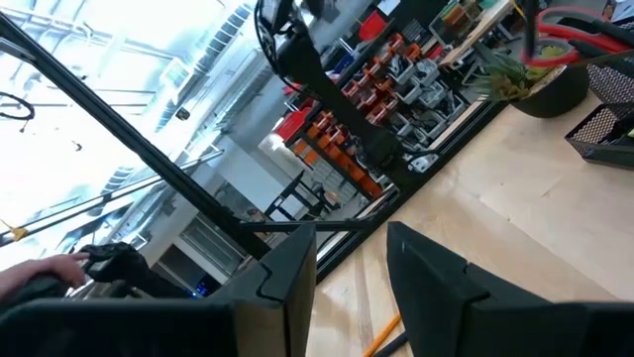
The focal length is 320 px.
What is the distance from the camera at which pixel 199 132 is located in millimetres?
4791

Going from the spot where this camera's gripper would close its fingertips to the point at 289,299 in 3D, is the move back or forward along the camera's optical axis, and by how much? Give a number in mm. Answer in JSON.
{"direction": "back", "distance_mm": 47}

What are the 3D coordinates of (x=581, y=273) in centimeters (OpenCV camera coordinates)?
(22.5, 7.9, 27.0)

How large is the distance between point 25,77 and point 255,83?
264.5 centimetres

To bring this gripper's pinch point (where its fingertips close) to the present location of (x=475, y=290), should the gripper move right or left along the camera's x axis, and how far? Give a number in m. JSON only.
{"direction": "right", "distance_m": 0.019}

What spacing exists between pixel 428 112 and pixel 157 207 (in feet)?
12.629

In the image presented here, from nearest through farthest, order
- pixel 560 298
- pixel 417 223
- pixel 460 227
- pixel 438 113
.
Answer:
pixel 560 298, pixel 460 227, pixel 417 223, pixel 438 113

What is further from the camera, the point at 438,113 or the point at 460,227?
the point at 438,113

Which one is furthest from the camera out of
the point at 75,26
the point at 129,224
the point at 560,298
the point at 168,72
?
the point at 129,224

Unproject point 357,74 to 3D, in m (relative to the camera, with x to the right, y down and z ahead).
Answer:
(0.277, -0.730, 2.222)

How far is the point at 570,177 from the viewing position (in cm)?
36.1

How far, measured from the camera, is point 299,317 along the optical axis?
0.244 feet

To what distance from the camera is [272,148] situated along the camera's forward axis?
4.785m

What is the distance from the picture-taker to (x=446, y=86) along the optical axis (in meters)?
2.115

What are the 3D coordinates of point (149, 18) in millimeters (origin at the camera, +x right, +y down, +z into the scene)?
(-1725, -1656, 3252)

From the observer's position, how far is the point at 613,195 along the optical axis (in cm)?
29.9

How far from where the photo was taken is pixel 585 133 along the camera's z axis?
1.153 feet

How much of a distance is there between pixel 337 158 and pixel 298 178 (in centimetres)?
192.1

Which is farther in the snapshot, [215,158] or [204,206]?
[215,158]

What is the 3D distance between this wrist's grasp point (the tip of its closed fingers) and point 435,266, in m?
0.042

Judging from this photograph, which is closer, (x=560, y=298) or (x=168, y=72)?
(x=560, y=298)

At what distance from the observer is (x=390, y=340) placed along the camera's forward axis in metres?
0.404

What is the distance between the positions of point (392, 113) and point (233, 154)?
3.159m

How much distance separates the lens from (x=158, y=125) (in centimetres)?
426.5

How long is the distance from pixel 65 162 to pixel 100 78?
3.314 ft

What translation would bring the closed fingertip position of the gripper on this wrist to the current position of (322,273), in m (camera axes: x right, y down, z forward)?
(0.002, 0.202, 0.649)

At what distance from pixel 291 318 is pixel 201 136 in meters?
5.087
